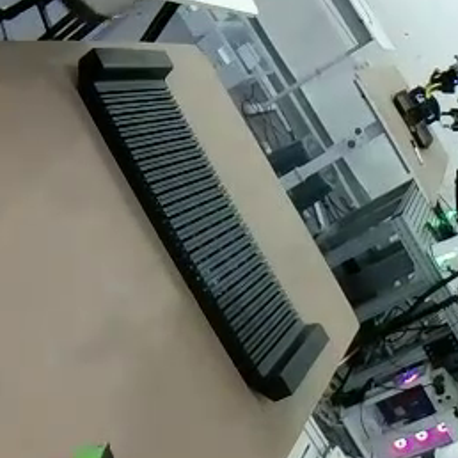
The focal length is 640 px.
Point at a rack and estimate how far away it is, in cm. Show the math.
Pixel: (199, 219)
Edges: (108, 48), (300, 386)
Size in pixels = sqrt((300 - 108)^2 + (386 - 48)^2) = 389 px
Physical size: about 48.5 cm
Depth = focal length * physical size / size in pixels = 640 * 48.5 / 389 = 79.8 cm
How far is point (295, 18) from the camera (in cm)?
307.1
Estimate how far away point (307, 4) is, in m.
3.03
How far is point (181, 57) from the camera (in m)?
1.04
